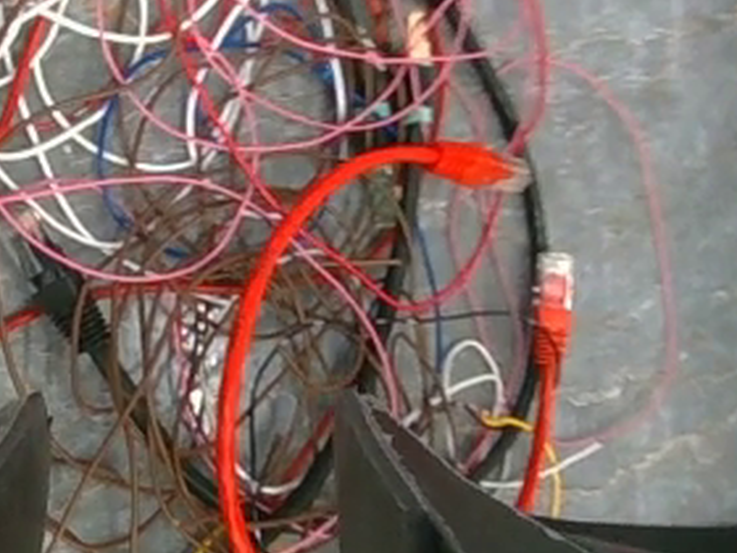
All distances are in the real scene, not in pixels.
### Next, the distance between the spot at <335, 259> and the spot at <398, 93>.
roughly 6.7 cm

### Could you estimate how far the spot at <138, 448> is from the camera?
roughly 30.5 cm

### which is nearer, the spot at <398, 93> or the spot at <161, 488>
the spot at <161, 488>

### What's the extra depth of the spot at <335, 259> beyond the spot at <14, 470>?
roughly 22.1 cm

